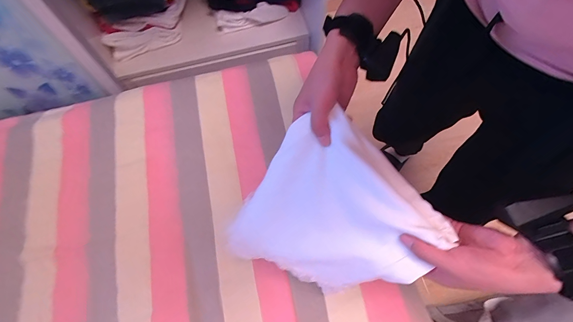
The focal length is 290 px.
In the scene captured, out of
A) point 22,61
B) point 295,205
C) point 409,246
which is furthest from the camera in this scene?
point 22,61

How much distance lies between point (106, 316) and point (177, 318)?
0.163m

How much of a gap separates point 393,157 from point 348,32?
0.846 meters

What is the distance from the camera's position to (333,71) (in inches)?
14.74

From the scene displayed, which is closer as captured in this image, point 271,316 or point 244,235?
point 244,235

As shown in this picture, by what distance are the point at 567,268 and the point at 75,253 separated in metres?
0.882

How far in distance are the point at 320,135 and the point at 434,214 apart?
170 mm

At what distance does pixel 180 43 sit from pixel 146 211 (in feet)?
2.136

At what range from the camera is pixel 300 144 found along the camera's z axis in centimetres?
41.1

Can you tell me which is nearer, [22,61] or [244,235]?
[244,235]

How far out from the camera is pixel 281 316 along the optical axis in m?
0.639

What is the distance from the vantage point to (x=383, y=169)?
37.4 centimetres

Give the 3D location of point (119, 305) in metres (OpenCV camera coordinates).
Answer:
(-0.364, 0.315, 0.634)

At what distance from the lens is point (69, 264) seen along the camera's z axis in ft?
2.223

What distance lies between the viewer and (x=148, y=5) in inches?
38.71

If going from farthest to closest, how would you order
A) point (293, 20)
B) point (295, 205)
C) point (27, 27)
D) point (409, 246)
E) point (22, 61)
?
point (293, 20)
point (22, 61)
point (27, 27)
point (295, 205)
point (409, 246)

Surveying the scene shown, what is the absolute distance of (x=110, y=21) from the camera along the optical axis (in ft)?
3.185

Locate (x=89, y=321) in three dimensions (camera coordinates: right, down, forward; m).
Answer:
(-0.433, 0.352, 0.640)

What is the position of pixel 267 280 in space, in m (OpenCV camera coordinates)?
(-0.042, 0.269, 0.656)

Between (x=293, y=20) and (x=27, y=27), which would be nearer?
(x=27, y=27)

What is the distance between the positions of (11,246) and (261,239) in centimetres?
61.7

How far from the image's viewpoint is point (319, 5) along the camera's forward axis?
1.045 meters

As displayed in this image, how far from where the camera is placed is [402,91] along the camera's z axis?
656 mm
